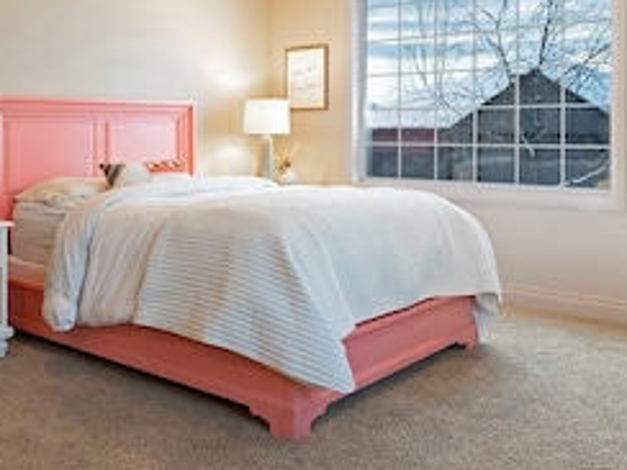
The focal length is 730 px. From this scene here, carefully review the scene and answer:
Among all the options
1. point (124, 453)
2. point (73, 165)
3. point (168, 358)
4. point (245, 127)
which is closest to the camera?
point (124, 453)

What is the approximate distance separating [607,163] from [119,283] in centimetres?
309

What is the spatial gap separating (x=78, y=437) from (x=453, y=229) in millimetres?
2036

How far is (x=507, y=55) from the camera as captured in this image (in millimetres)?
4971

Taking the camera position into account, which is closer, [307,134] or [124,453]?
[124,453]

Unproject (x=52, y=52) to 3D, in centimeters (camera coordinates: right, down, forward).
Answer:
(-162, -112, 422)

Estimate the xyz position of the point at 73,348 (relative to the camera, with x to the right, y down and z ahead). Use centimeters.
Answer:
(-122, 56, 366)

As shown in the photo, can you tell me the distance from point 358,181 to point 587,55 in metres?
1.79

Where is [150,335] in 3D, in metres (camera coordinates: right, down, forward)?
(-0.73, 0.43, 3.22)

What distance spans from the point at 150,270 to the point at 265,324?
2.09ft

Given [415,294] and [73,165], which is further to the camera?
[73,165]

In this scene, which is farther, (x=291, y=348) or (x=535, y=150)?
(x=535, y=150)

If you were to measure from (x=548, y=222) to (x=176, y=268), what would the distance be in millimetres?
2760

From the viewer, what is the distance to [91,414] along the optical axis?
2.95 m

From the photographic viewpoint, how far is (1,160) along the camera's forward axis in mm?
3965

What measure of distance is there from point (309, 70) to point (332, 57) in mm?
216

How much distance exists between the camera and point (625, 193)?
460 cm

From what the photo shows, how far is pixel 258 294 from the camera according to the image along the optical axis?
2789mm

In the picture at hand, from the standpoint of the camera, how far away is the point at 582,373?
147 inches

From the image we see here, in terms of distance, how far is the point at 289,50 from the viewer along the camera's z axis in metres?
5.77

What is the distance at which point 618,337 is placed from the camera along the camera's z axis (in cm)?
436

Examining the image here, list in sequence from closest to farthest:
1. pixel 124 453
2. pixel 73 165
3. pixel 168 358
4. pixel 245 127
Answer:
pixel 124 453, pixel 168 358, pixel 73 165, pixel 245 127

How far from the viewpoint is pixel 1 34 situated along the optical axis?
392 cm
